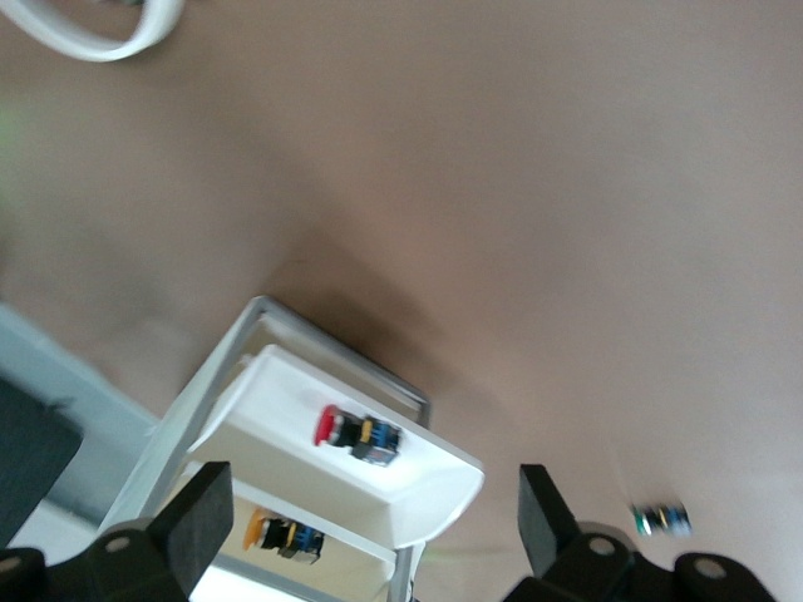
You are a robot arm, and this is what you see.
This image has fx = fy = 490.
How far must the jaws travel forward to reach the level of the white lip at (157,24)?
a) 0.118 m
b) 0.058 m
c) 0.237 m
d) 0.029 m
c
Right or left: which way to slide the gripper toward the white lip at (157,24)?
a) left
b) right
a
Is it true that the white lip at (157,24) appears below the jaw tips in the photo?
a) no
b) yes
a
